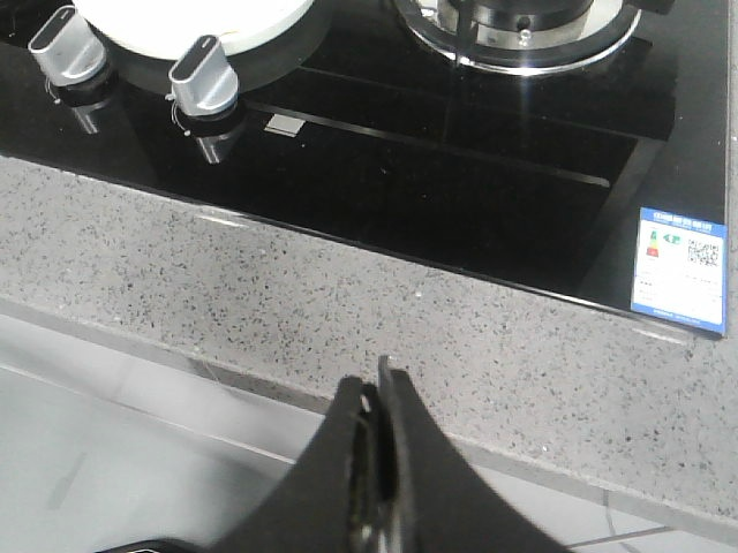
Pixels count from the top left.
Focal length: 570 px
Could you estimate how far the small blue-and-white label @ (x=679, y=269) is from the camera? Approximately 30.1 centimetres
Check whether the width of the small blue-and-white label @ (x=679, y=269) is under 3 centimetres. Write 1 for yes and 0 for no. 0
